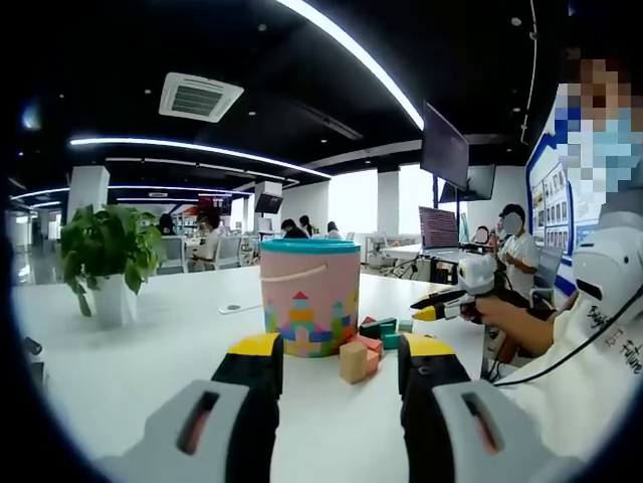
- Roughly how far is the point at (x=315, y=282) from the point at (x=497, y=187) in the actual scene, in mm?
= 4709
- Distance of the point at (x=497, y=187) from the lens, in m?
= 3.326
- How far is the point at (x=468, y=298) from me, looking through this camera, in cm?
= 35.5
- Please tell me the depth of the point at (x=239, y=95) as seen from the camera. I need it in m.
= 1.787
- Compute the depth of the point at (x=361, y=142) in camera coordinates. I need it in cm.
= 423.0
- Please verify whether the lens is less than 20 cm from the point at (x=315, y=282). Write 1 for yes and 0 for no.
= 0
